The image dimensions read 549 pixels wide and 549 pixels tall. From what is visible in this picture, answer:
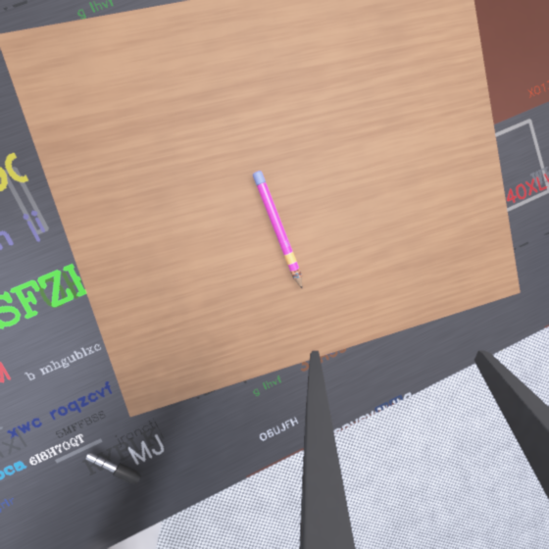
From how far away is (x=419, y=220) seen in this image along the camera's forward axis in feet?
1.121

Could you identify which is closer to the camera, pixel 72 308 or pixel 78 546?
pixel 72 308

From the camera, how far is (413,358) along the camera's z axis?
0.359 meters

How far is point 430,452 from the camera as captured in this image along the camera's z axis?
132.4cm

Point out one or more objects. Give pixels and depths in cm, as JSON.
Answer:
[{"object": "plug", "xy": [116, 469], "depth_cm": 31.6}, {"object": "pen", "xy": [277, 226], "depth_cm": 31.1}]

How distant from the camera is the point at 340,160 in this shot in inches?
12.71

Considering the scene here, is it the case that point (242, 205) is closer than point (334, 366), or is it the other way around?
point (242, 205)

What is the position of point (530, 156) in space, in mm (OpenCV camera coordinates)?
(270, -124, 355)

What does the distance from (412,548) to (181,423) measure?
5.083 feet

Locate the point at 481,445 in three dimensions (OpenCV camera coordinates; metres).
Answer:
(0.835, 0.689, 1.357)

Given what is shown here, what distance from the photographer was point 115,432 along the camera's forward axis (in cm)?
32.0

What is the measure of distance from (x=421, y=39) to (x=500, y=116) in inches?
4.44

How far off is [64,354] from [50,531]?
0.174 metres

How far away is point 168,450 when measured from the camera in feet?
1.080

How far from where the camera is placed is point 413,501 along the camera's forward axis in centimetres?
133.6

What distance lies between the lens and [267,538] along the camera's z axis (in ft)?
4.122

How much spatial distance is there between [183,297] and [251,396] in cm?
12.0
